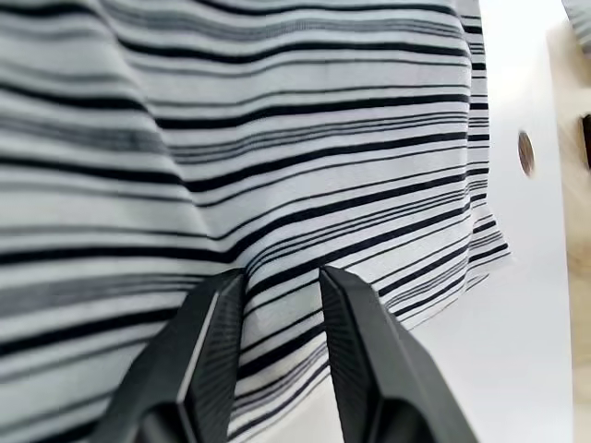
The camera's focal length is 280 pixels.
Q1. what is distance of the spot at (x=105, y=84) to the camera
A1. 8.4cm

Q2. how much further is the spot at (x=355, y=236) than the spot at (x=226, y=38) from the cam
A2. 2.5cm

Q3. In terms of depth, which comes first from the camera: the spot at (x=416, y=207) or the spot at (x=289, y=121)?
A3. the spot at (x=289, y=121)

